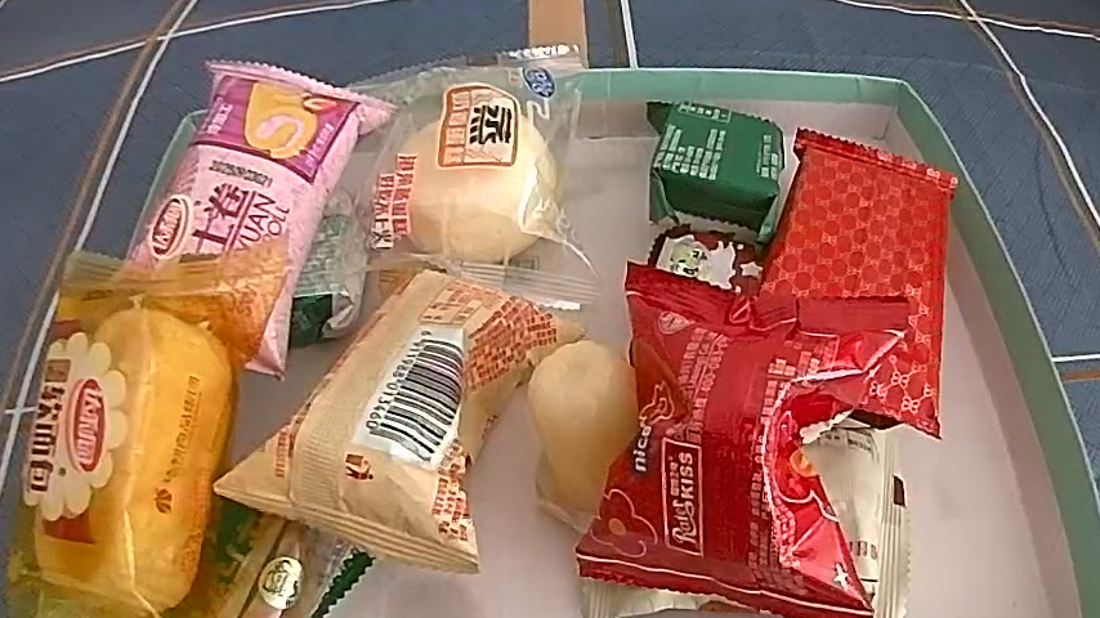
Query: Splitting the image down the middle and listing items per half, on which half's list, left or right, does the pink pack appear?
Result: left
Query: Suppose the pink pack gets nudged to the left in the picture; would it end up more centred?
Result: no
